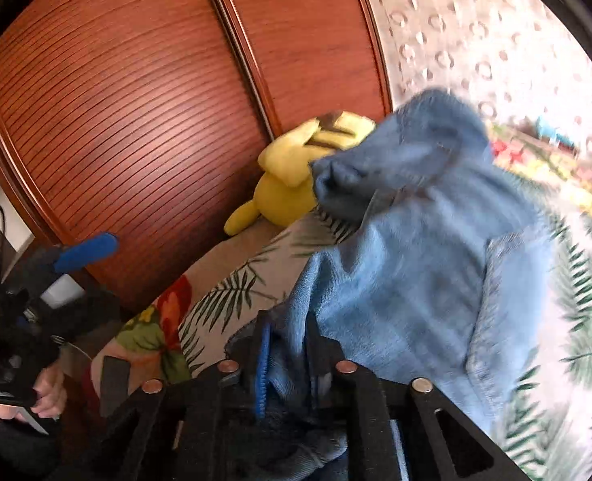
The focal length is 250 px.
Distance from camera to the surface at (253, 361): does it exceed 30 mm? Yes
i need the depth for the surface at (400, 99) Roughly 176.8 cm
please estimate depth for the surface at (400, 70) Roughly 156.4 cm
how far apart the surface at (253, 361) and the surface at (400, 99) Roughly 228.8 cm
